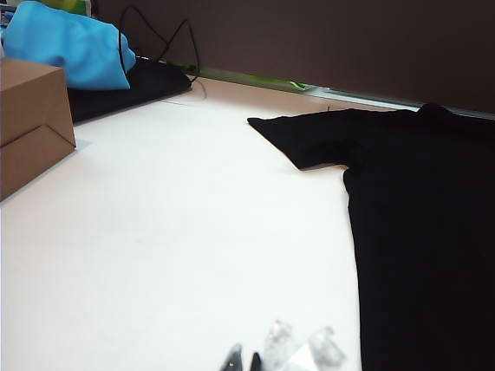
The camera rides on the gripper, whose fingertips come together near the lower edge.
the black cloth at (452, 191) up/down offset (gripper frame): Down by 12.6 centimetres.
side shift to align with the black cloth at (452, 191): Right by 20.1 centimetres.
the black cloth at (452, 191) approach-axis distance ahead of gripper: 35.1 centimetres.
